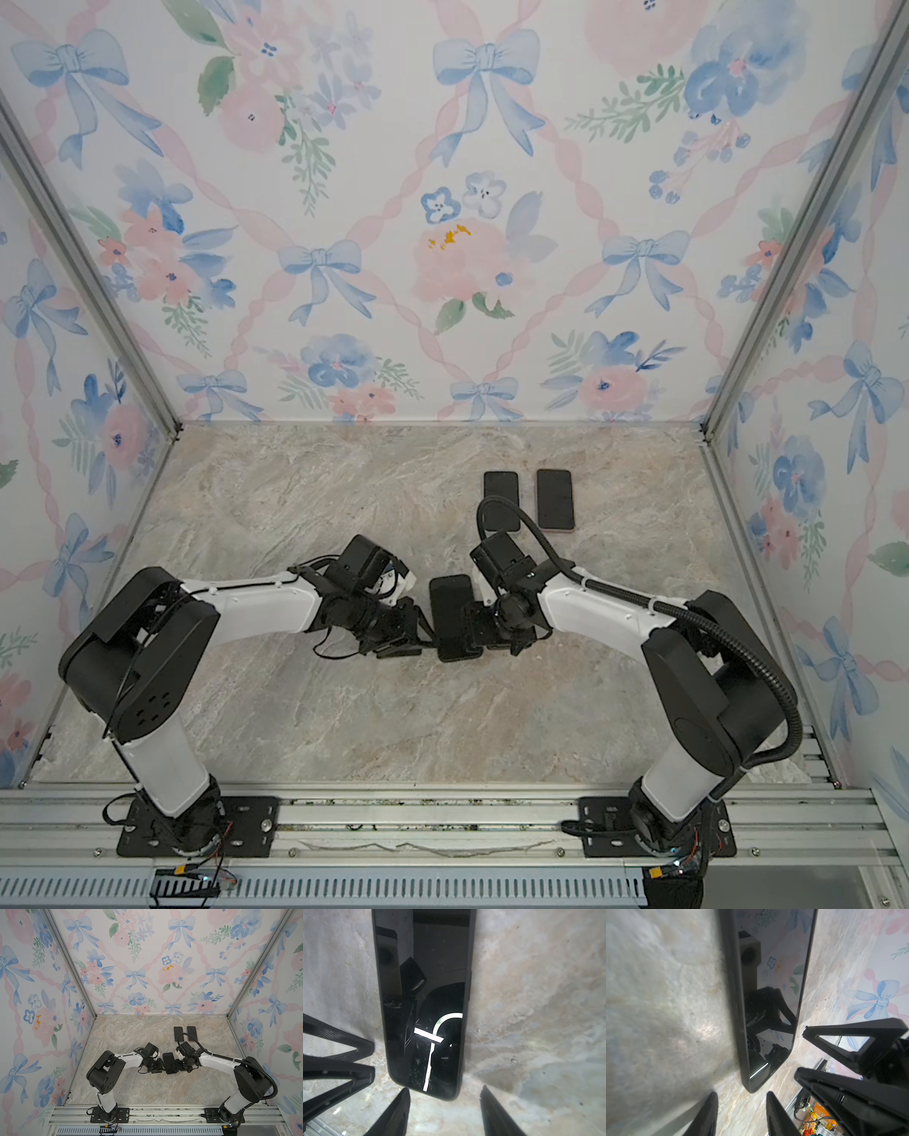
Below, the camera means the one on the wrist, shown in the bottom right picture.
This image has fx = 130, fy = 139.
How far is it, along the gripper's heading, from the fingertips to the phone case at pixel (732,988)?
About 1.3 centimeters.

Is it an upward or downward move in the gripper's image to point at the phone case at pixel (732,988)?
Up.

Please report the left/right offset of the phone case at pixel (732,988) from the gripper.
Left: 0.4 centimeters.

